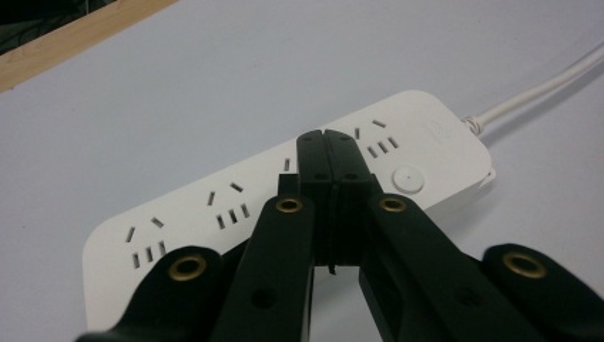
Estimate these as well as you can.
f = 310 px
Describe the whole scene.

A white power strip with several sockets and a round button lies on a pale, plain surface, with its white cord running off to the right. The closed black jaws of a gripper reach in from the bottom and cover part of it. A strip of light brown wood shows in the upper left corner.

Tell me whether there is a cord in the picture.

Yes, a white one.

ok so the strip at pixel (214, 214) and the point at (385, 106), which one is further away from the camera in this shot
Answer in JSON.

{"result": "point at (385, 106)"}

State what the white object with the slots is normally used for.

It is used to plug several electrical devices into one power source.

